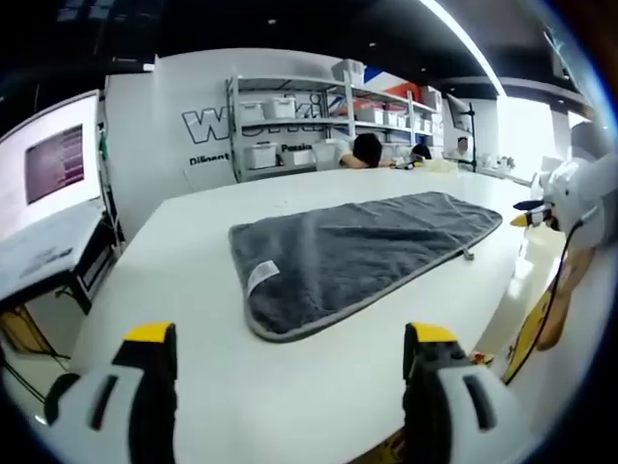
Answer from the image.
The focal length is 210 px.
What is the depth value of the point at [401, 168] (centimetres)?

150.4cm.

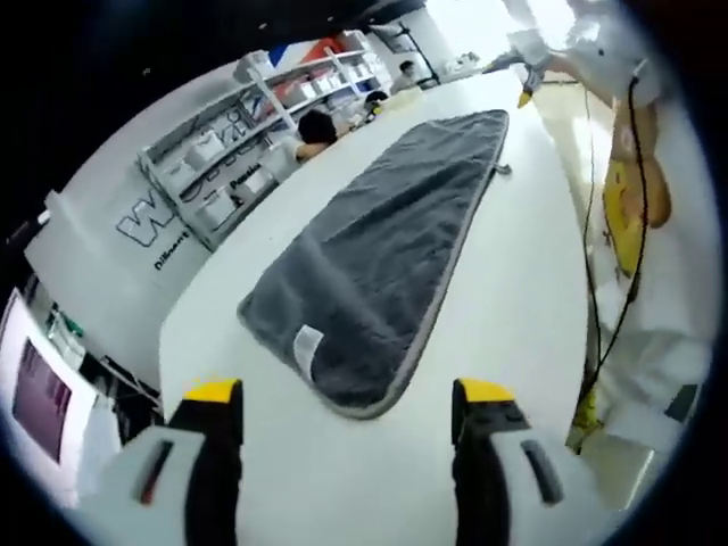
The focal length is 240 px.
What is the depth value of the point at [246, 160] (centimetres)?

236.1cm.

